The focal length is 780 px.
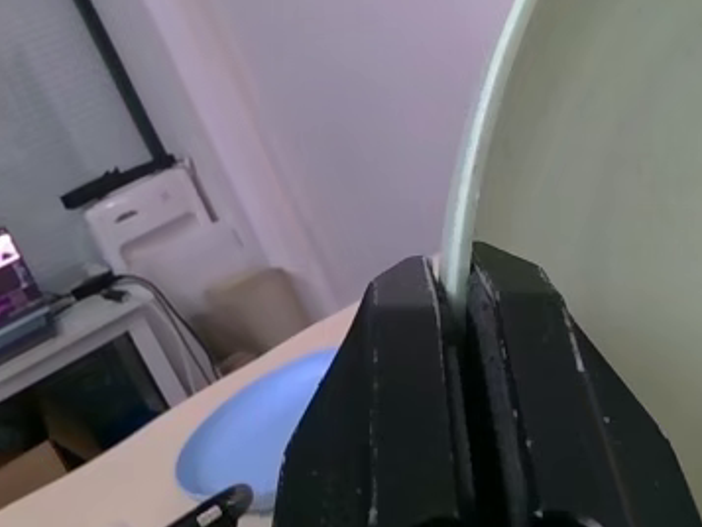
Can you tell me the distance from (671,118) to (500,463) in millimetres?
71

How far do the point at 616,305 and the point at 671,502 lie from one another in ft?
0.183

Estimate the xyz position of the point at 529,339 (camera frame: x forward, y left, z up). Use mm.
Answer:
(72, -17, -7)

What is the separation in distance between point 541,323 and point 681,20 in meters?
0.066

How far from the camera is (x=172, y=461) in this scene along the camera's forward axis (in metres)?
0.668

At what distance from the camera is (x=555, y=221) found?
0.355ft

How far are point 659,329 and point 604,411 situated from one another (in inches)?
2.24

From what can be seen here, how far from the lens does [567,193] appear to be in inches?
4.29

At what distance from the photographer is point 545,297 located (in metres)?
0.075

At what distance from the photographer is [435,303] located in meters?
0.077

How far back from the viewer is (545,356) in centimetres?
7.0

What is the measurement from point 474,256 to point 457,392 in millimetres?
20

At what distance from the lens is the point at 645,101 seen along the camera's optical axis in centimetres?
11.3

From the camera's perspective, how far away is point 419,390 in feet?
0.220

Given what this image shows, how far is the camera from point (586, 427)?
65 mm

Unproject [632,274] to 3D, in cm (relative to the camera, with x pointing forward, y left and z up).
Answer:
(11.5, -4.2, -0.2)

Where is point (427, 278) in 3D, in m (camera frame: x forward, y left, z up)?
(0.081, -0.008, -0.001)
